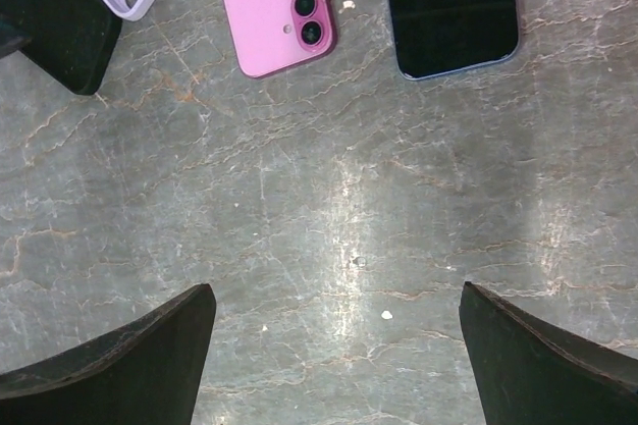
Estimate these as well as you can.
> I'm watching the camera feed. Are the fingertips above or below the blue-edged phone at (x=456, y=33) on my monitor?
below
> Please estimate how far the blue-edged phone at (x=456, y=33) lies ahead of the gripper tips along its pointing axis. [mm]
171
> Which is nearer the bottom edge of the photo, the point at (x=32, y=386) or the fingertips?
the point at (x=32, y=386)
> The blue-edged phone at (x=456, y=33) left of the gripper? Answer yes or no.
no
